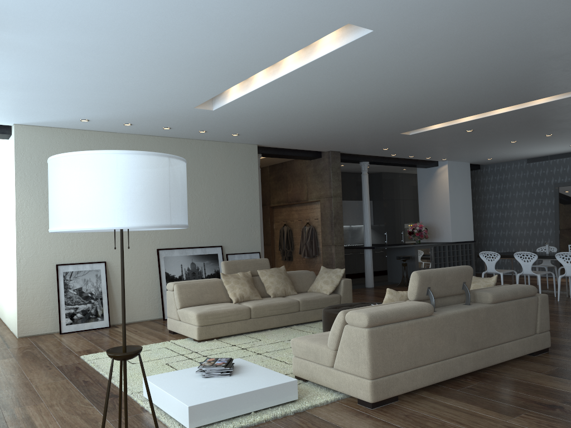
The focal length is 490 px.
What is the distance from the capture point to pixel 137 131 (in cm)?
778

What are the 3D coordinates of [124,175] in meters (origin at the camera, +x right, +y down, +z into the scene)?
(-0.75, -0.18, 2.31)

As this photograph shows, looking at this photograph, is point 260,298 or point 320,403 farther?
point 260,298

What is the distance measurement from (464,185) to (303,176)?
4636 mm

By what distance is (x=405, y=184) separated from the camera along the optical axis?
48.9ft

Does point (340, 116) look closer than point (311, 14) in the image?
No

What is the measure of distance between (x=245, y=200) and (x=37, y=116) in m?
3.71

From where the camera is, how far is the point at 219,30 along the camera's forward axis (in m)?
4.07

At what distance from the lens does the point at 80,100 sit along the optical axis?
19.4ft

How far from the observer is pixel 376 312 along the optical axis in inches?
146

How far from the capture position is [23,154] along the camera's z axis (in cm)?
701

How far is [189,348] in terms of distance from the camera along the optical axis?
5.74m

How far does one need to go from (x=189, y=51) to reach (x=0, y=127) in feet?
13.7

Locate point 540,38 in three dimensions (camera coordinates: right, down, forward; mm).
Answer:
(2320, -1599, 4508)

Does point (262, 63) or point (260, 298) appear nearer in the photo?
point (262, 63)

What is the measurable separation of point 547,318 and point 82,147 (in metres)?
6.57

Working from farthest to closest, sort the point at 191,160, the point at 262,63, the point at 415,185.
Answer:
the point at 415,185 → the point at 191,160 → the point at 262,63

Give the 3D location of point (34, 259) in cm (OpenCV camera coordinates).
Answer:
(-356, 64, 702)

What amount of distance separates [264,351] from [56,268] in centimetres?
363

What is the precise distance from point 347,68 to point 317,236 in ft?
19.9

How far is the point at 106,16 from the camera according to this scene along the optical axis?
3.74 meters

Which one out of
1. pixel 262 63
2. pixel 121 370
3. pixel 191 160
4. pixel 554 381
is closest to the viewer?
pixel 121 370

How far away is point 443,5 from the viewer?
377 centimetres
